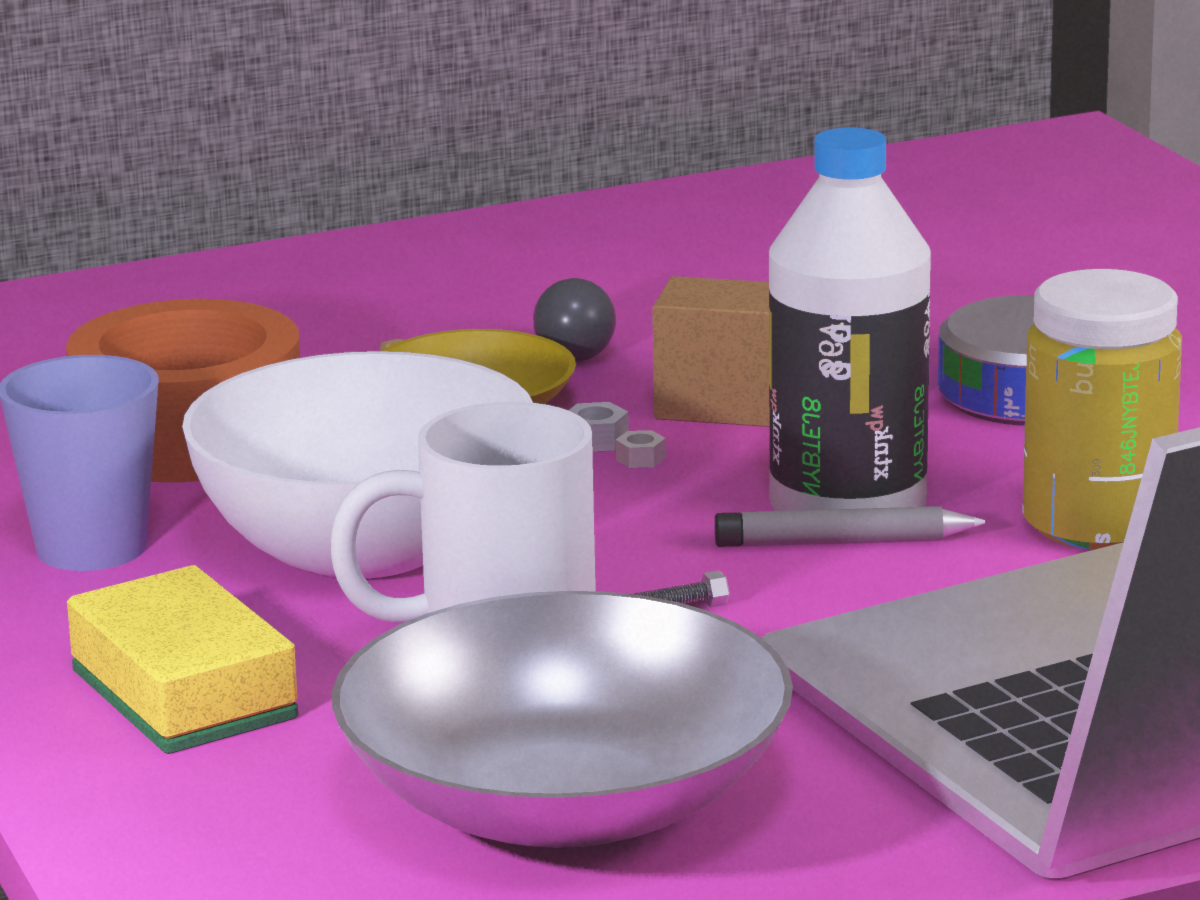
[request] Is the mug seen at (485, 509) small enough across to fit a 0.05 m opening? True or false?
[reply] false
